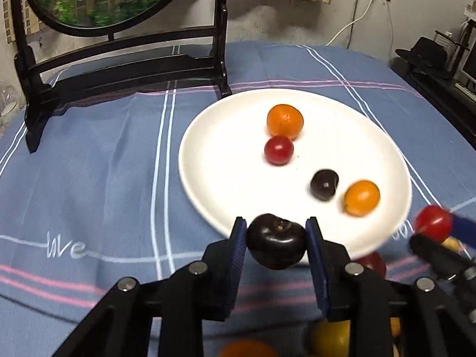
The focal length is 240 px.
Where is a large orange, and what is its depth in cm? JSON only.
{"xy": [284, 121], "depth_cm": 27.5}
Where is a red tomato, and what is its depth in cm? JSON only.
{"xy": [434, 223], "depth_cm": 12.1}
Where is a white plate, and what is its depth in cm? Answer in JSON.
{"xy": [228, 179], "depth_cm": 24.4}
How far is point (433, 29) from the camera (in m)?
1.054
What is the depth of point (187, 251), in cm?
18.6
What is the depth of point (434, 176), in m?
0.286
